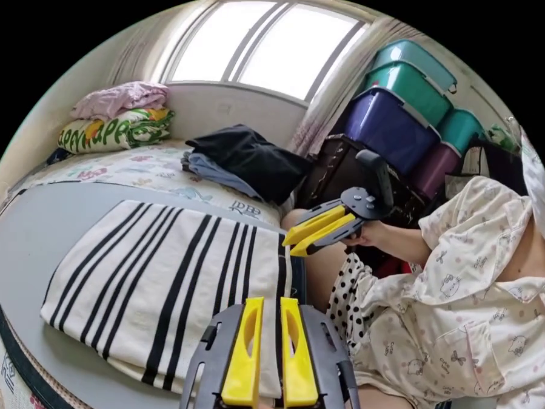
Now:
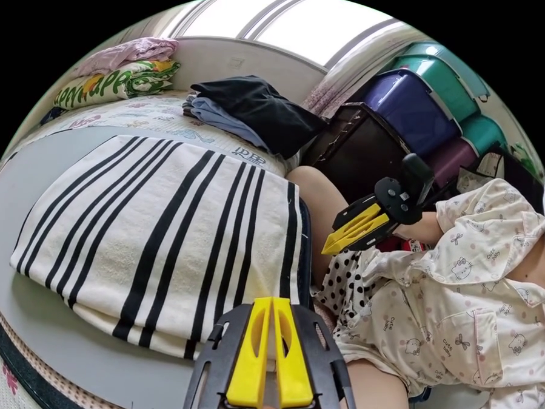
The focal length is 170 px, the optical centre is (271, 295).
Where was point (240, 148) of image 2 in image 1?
[236, 202]
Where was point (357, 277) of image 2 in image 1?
[356, 309]
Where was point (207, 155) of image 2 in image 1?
[205, 220]
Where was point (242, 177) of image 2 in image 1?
[237, 238]
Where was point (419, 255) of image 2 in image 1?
[411, 278]
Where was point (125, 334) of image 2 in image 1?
[151, 380]
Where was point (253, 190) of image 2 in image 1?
[247, 249]
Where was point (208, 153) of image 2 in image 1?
[206, 218]
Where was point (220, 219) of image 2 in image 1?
[219, 281]
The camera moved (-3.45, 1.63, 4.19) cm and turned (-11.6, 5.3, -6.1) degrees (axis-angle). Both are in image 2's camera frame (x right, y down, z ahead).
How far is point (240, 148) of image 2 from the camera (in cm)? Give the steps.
Match in image 1: (236, 202)
Lens distortion: too large to triangulate
Depth by eye ≈ 41.1 cm
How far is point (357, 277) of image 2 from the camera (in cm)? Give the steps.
Match in image 1: (356, 309)
Lens distortion: too large to triangulate
Depth by eye ≈ 39.3 cm
